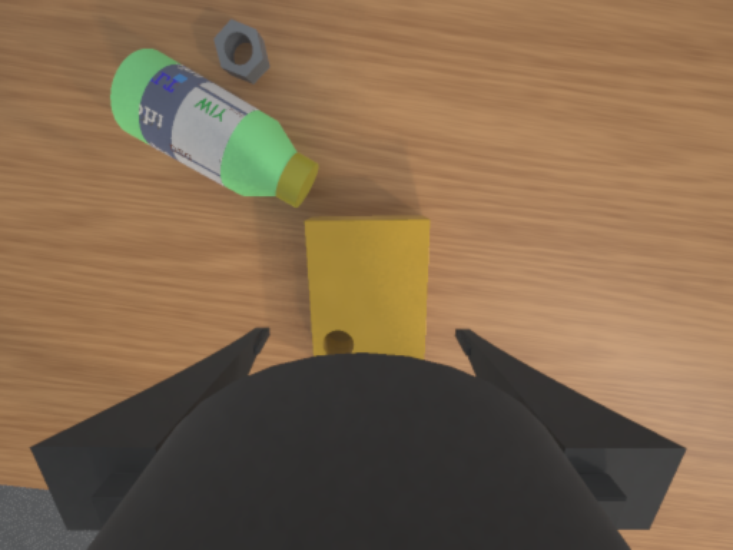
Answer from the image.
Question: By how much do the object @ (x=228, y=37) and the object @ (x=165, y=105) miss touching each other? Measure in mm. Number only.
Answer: 12

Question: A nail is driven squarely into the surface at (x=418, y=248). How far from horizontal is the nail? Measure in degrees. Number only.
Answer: 90

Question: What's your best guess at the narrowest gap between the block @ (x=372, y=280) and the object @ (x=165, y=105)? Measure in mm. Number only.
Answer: 9

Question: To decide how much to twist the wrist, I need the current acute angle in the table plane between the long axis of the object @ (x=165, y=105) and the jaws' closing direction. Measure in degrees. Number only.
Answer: 29

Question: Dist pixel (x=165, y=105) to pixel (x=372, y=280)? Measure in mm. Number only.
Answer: 145

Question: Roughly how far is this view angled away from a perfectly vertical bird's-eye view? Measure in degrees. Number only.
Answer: 15

